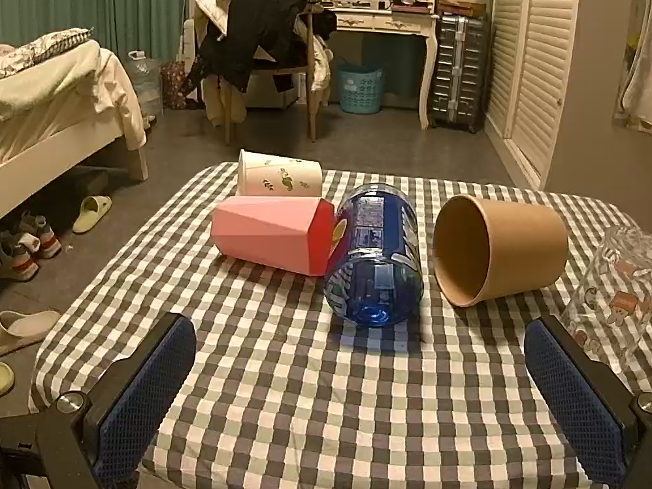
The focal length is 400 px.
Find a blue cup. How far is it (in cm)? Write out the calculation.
Position in the image: (374, 256)
Edge pixels: (334, 247), (420, 267)
Span in pixels = sqrt((420 - 334)^2 + (267 - 247)^2) = 88 px
True span: about 6.0 cm
Distance = focal length * true span / span in pixels = 400 * 6.0 / 88 = 27.3 cm
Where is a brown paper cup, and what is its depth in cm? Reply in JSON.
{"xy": [495, 250], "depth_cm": 26.2}
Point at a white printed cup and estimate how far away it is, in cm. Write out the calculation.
Position in the image: (279, 173)
Edge pixels: (236, 173), (323, 174)
Span in pixels = sqrt((323 - 236)^2 + (174 - 173)^2) = 87 px
True span: about 8.6 cm
Distance = focal length * true span / span in pixels = 400 * 8.6 / 87 = 39.5 cm
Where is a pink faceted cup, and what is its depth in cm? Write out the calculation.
Position in the image: (273, 234)
Edge pixels: (267, 266), (276, 196)
Span in pixels = sqrt((276 - 267)^2 + (266 - 196)^2) = 71 px
True span: about 5.7 cm
Distance = focal length * true span / span in pixels = 400 * 5.7 / 71 = 32.1 cm
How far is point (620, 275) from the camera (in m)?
0.22
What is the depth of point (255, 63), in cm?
185.9
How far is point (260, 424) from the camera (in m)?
0.20
